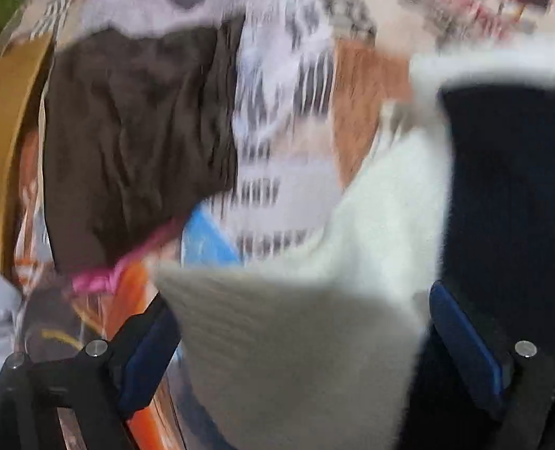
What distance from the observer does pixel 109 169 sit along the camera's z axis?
23.5 centimetres

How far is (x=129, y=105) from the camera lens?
245 millimetres

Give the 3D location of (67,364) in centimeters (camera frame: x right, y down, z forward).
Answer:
(-5.7, 3.8, 6.7)

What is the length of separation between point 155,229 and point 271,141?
0.336 feet

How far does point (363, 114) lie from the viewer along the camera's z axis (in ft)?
0.737

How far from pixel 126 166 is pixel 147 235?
0.055m

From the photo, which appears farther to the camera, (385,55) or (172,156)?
(385,55)

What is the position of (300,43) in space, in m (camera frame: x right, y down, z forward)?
(0.016, -0.146, 0.232)

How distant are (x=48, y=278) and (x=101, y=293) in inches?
2.53

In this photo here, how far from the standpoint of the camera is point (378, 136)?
8.25 inches

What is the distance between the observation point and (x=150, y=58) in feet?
0.869

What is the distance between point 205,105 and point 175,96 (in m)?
0.026

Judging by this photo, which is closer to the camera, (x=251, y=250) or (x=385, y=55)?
(x=251, y=250)

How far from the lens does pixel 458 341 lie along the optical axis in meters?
0.085

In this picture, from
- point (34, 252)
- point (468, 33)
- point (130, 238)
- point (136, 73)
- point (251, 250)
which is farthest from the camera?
point (34, 252)

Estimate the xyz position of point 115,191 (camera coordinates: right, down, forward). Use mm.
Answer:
(-127, -23, 228)

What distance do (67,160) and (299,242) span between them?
212 millimetres

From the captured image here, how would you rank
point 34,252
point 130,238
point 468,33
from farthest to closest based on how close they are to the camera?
point 34,252 > point 468,33 > point 130,238

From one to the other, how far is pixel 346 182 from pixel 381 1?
0.708 feet

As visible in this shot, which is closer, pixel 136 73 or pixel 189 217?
pixel 189 217

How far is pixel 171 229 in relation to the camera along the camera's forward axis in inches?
8.46

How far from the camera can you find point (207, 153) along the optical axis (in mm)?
197

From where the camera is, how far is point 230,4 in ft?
1.126
